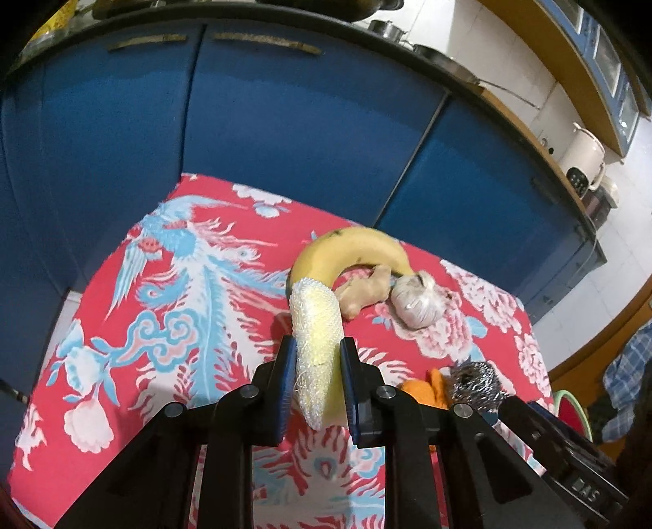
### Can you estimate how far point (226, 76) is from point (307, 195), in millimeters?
Around 247 mm, point to point.

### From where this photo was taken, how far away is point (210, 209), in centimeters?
Somewhere near 24.0 cm.

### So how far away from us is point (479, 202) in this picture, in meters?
0.436 m or so.

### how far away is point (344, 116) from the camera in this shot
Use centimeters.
31.6 cm from the camera.

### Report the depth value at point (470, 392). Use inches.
Somewhere near 5.6 in.

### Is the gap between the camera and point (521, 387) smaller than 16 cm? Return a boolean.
False

